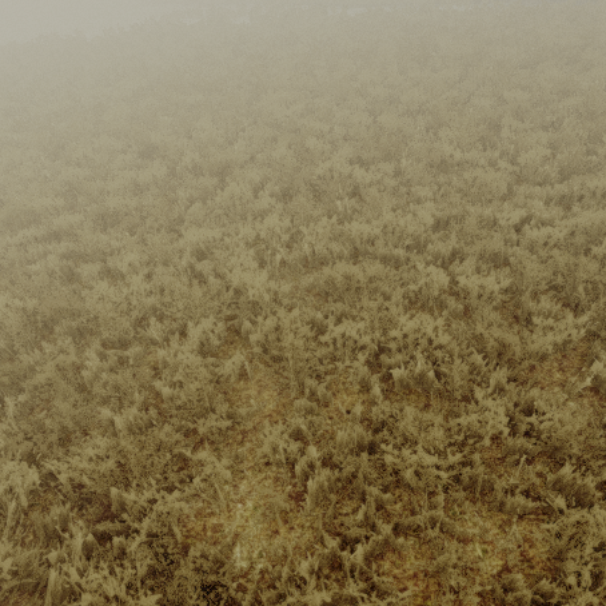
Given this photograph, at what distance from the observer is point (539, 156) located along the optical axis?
24.9 feet

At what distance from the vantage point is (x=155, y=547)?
136 inches

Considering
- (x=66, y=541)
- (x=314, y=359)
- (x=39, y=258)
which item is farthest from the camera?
(x=39, y=258)

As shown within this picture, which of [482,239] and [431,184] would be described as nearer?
[482,239]

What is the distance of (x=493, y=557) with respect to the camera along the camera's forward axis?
10.9 ft

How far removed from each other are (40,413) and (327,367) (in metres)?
3.28

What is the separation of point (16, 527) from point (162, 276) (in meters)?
3.43

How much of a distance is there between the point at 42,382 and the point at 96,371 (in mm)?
541

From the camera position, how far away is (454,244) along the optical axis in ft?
20.1

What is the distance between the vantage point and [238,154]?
8.54 m

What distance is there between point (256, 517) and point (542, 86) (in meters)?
11.8

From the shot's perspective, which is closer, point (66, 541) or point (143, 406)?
point (66, 541)

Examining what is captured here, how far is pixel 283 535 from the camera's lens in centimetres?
357

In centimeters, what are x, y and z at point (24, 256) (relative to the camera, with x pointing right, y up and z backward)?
(-440, 72, -682)

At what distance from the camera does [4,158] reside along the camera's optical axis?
9503mm

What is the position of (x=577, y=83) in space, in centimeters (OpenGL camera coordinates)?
(644, 512, -1010)

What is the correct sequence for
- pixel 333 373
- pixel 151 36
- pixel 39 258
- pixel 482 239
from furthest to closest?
pixel 151 36 > pixel 39 258 > pixel 482 239 > pixel 333 373

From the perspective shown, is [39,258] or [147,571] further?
[39,258]

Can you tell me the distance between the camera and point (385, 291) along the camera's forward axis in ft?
18.3

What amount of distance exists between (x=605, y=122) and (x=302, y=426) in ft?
28.5

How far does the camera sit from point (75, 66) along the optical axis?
16322mm

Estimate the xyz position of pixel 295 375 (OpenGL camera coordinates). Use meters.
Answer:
(-0.08, -0.81, -4.71)
